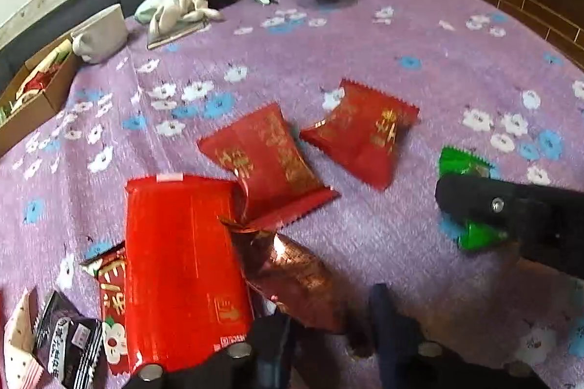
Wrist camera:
Would lifting the green packet at pixel <471, 237> straight up in the picture leave it on the right side of the image?
Answer:
Yes.
As a shutter curtain closes across the frame starting from the left, which is hidden last, the shiny dark red-brown snack packet at pixel <279, 268> or the green packet at pixel <471, 237>?
Answer:
The green packet.
A curtain is lowered over the photo from its top edge. Which of the small red packet at pixel <360, 133> or the shiny dark red-brown snack packet at pixel <279, 268> gets covered first?
Answer:
The small red packet.
